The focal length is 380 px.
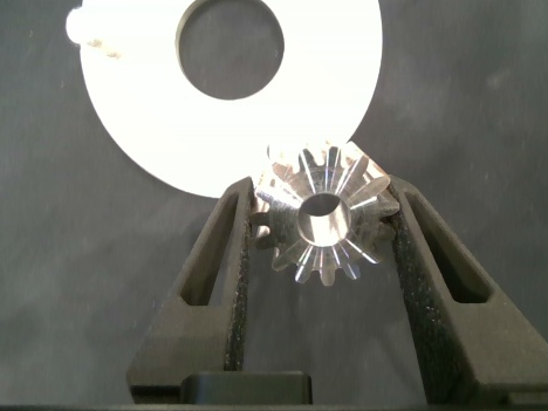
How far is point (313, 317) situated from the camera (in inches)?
7.91

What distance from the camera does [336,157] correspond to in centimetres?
10.5

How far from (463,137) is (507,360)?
0.143 meters

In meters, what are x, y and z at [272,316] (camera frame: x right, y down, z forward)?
(-0.001, 0.059, 0.202)

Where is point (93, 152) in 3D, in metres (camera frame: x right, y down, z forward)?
(-0.091, -0.027, 0.194)

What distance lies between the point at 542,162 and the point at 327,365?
0.497 feet

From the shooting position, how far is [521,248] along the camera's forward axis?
19.0 centimetres

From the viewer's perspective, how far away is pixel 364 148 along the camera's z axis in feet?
0.611

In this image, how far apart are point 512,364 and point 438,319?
16 mm

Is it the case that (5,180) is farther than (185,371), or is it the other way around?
(5,180)

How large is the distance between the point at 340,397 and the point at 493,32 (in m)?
0.201

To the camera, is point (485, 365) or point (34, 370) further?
point (34, 370)

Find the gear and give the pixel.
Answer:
(321, 218)

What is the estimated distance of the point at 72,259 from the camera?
0.203 m

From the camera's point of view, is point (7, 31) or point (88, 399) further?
point (88, 399)

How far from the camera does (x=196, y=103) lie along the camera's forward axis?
18.0 cm

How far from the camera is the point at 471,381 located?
6.3cm

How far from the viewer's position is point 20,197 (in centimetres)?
19.9
